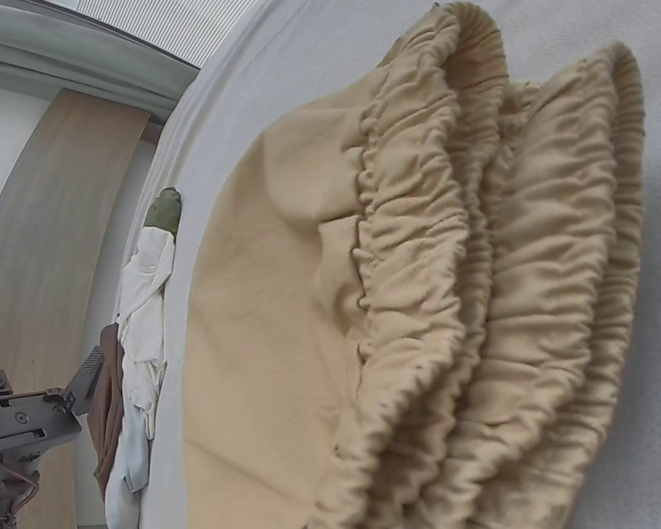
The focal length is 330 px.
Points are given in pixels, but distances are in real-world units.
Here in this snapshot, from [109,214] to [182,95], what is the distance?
1.726ft

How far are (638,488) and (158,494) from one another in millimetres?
452

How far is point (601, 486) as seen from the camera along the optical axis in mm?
47

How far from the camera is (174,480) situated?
27.5cm

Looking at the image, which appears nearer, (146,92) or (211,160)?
(211,160)

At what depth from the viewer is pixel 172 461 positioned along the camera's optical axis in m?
0.288

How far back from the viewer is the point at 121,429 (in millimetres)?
412

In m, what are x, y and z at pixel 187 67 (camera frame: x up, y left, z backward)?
(0.733, 0.535, -1.123)

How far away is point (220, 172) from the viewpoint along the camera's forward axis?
363 mm

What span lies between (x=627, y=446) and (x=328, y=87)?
248 millimetres

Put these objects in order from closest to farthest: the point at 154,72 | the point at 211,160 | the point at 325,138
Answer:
the point at 325,138 → the point at 211,160 → the point at 154,72

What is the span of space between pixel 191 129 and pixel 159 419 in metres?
0.482

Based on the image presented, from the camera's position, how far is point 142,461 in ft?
1.200

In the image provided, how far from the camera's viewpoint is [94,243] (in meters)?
0.968

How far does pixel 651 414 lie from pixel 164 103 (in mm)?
1533

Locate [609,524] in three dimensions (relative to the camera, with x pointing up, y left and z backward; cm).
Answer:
(-5.8, -6.3, -4.2)

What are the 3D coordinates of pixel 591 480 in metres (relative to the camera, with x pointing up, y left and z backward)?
(-0.049, -0.061, -0.050)

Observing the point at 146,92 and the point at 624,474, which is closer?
the point at 624,474

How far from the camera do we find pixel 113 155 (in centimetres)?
111.0

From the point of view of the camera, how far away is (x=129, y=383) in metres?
0.399

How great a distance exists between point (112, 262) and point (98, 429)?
64.5 centimetres

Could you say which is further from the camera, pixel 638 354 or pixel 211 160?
pixel 211 160

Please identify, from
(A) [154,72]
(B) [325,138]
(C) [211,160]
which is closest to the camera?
(B) [325,138]
